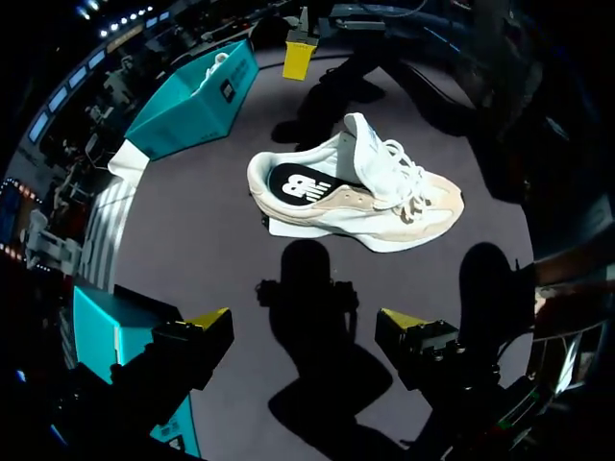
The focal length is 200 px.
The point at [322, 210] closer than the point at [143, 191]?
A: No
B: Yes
B: Yes
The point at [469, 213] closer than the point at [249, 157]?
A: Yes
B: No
A: Yes
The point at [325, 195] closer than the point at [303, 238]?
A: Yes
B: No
A: Yes
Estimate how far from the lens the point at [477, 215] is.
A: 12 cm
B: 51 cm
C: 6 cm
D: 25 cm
D: 25 cm
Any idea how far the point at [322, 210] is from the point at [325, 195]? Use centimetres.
5 cm
